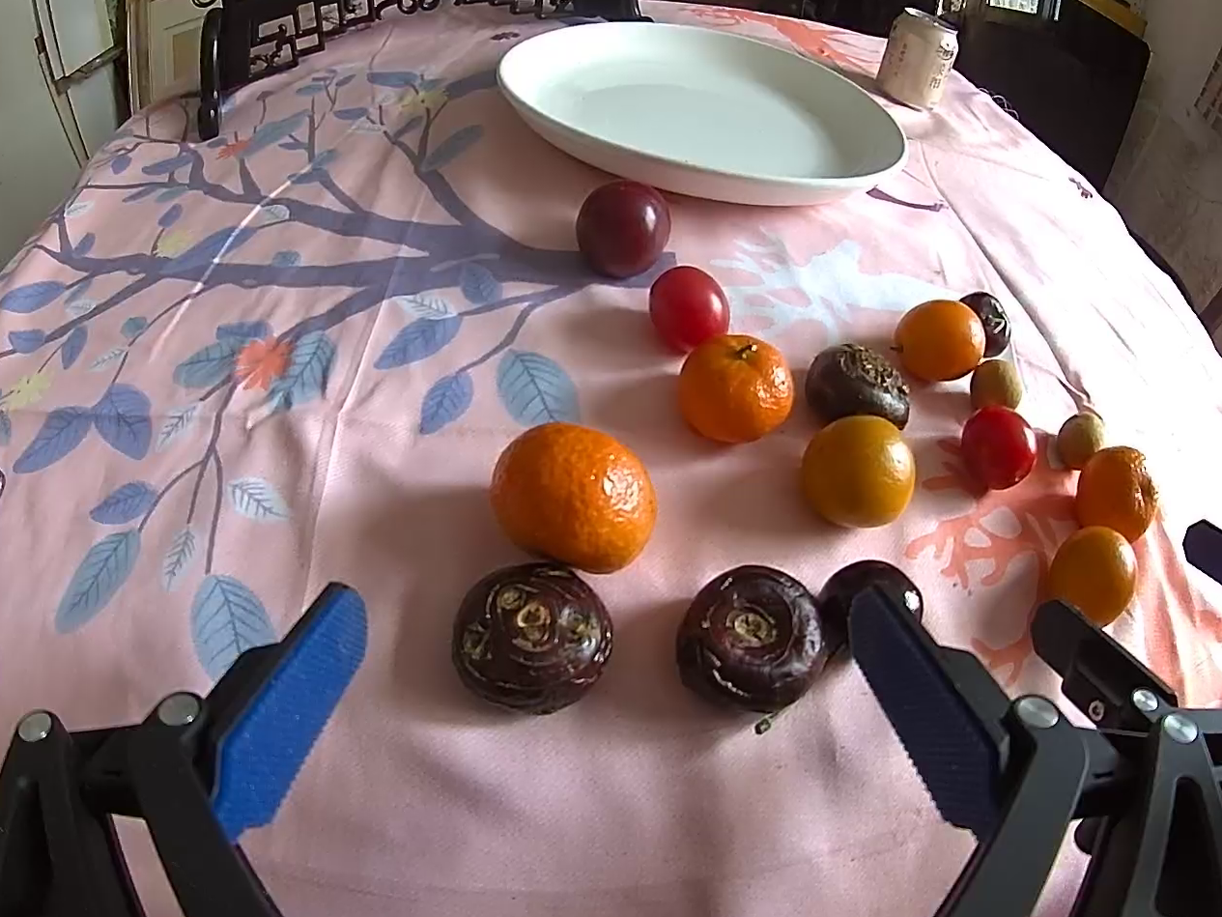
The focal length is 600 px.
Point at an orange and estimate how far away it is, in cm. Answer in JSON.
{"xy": [575, 498], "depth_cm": 14.0}
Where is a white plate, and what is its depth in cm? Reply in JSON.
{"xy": [688, 110], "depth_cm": 35.5}
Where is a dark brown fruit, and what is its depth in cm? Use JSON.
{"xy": [532, 629], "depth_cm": 13.7}
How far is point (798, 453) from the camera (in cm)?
20.1
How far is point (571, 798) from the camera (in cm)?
12.9
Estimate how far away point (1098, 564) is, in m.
0.145
